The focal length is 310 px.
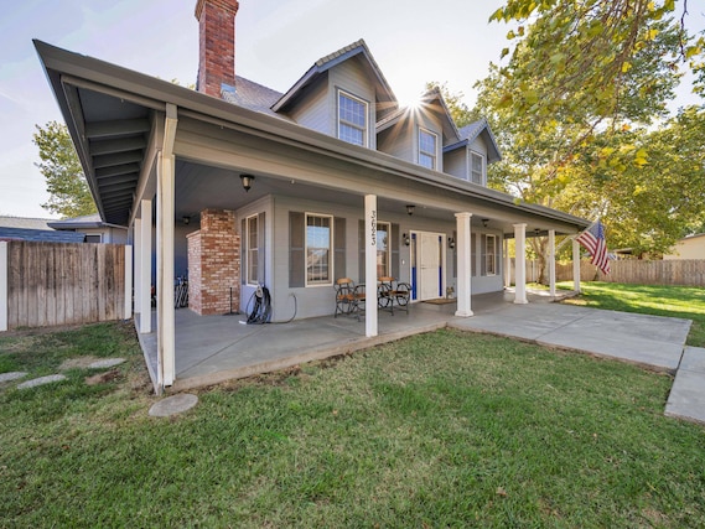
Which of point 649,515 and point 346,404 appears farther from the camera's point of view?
point 346,404

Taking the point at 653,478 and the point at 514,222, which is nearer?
the point at 653,478

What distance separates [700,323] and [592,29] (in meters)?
7.79

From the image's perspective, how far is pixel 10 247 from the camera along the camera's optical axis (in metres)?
6.57

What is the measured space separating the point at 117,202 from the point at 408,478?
888cm

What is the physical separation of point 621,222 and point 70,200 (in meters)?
29.6

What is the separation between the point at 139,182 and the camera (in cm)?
554

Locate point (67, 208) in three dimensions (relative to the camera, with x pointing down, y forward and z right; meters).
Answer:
(-3.31, 18.74, -16.95)

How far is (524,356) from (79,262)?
30.8 ft

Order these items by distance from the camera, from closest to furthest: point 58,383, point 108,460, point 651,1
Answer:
point 108,460
point 651,1
point 58,383

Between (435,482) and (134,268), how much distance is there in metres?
8.79

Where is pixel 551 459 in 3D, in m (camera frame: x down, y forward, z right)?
(1.43, 2.26, 1.47)

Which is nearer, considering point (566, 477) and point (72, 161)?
point (566, 477)

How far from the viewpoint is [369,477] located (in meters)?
2.09

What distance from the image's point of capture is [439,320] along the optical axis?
666 centimetres

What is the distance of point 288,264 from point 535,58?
17.1ft

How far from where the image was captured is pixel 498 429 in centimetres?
264

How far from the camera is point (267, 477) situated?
211 centimetres

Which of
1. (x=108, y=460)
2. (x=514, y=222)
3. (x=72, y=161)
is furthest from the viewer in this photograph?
(x=72, y=161)

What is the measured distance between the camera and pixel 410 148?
8259mm

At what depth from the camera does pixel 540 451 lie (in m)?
2.35

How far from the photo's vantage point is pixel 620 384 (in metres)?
3.57

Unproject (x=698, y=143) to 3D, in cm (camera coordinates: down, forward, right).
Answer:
(-350, 878, 998)
